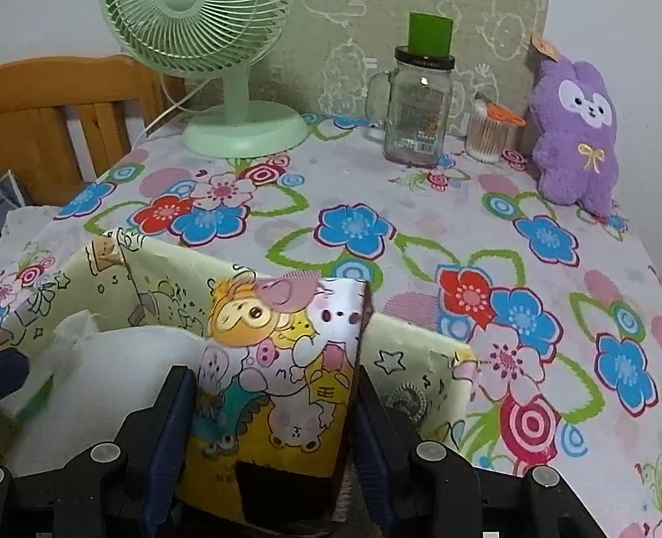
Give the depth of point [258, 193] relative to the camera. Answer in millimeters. about 407 mm
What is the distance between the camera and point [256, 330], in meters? about 0.108 m
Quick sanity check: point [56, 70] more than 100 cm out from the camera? no
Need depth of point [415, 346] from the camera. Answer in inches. about 6.3 in
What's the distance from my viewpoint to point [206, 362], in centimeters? about 10.9 cm
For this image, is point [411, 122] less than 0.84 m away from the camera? yes
